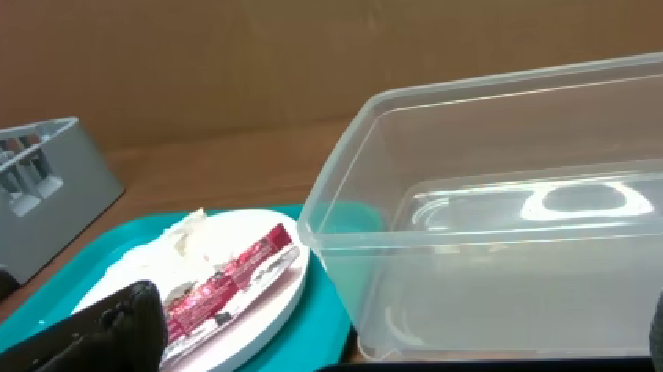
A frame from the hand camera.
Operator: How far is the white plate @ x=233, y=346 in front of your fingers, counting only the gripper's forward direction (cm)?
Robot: 17.5 cm.
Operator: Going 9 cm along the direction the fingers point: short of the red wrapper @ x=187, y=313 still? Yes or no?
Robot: Yes.
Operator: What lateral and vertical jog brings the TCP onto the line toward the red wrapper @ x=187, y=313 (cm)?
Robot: 15.0 cm to the left; 19.0 cm down.
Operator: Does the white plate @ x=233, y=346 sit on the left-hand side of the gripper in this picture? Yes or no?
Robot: Yes.
